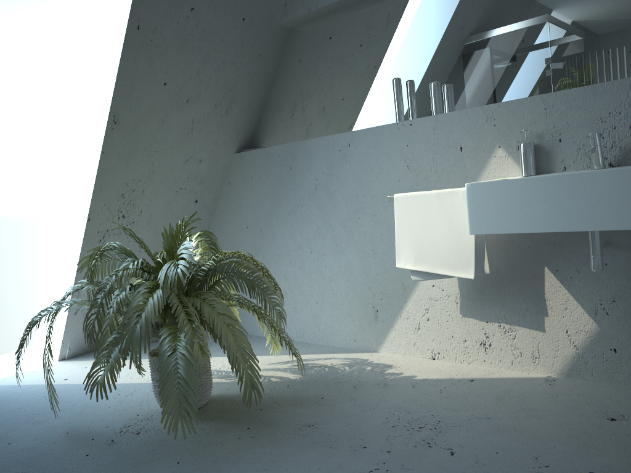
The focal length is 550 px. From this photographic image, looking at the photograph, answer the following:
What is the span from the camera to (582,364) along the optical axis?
233cm

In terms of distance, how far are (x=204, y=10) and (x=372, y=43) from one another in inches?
35.1

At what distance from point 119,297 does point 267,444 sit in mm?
866

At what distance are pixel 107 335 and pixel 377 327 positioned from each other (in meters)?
1.44

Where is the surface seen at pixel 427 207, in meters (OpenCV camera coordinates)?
(0.51, -0.13, 2.48)

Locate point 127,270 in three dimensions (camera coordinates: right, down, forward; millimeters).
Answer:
(-770, 138, 2242)

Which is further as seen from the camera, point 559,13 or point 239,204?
point 239,204

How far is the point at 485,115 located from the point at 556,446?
1401mm

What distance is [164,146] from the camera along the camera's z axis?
124 inches

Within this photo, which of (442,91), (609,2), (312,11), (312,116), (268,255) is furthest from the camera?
(268,255)

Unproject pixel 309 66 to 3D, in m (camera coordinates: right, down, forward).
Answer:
(-0.03, -1.00, 3.23)

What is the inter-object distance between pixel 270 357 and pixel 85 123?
5.40 feet

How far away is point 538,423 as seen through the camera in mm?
1993

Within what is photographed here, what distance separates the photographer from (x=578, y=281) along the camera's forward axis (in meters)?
2.30

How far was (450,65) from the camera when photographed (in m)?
2.66

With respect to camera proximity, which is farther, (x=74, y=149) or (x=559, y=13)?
(x=74, y=149)

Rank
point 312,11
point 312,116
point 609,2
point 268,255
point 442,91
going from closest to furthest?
point 609,2 < point 442,91 < point 312,11 < point 312,116 < point 268,255

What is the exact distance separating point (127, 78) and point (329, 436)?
6.40 feet

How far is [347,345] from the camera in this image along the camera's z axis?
317 centimetres

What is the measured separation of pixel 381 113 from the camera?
2.95m

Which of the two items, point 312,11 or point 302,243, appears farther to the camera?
point 302,243

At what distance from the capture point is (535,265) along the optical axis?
2405mm

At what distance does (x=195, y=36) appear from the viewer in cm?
286
